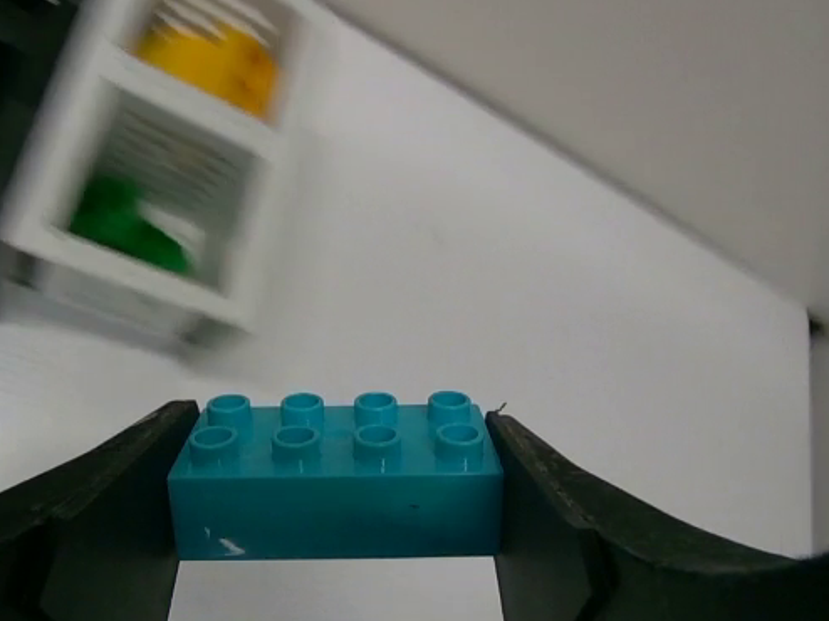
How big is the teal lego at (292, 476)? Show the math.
Physical span: about 6.2 cm
Opposite edges: (170, 478), (500, 473)
Span in the image = sqrt((500 - 170)^2 + (478 - 473)^2) = 330 px
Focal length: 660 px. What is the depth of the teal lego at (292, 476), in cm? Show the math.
Depth = focal length * physical span / span in the image = 660 * 6.2 / 330 = 12.4 cm
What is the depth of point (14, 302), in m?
0.37
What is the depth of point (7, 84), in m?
0.27
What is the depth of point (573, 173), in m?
0.62
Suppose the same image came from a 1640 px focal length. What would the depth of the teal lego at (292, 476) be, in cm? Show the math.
Depth = focal length * physical span / span in the image = 1640 * 6.2 / 330 = 30.8 cm
